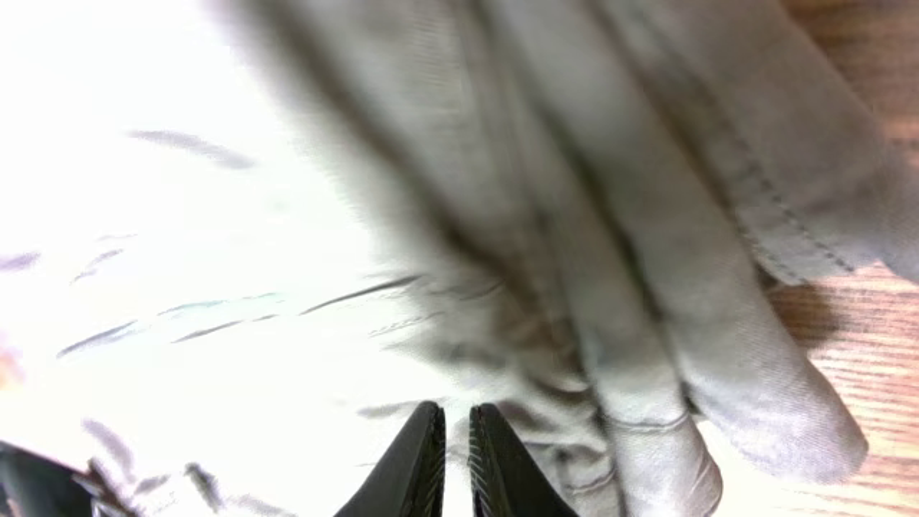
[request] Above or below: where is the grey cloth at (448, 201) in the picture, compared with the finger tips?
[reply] above
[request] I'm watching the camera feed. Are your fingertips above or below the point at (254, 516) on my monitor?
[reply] above
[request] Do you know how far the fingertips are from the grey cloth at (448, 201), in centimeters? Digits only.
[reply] 5.0
